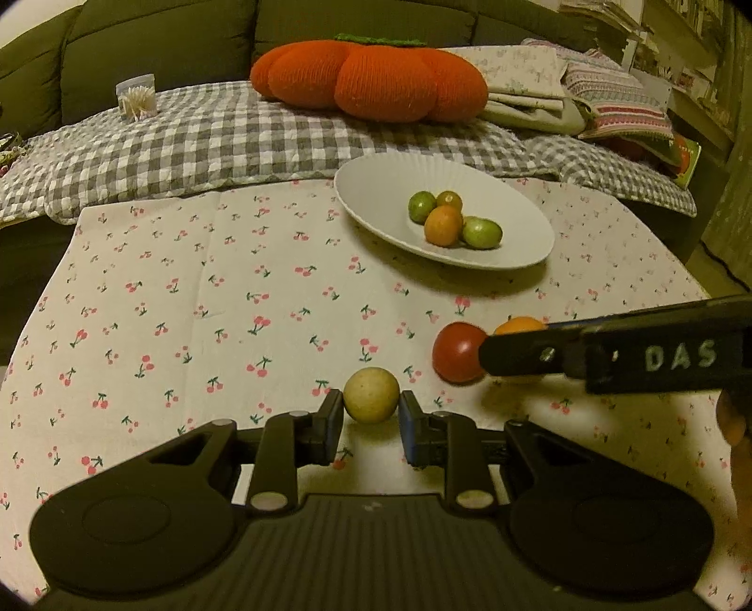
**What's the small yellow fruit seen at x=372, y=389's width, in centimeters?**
2.4 centimeters.

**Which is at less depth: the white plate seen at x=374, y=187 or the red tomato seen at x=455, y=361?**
The red tomato.

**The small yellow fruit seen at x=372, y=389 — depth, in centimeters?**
14.3 centimeters.

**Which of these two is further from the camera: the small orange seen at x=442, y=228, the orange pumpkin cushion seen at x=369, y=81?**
The orange pumpkin cushion.

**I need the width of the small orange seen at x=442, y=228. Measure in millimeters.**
32 millimeters.

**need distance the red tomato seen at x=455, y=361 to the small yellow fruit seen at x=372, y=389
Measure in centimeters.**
7.6 centimeters.

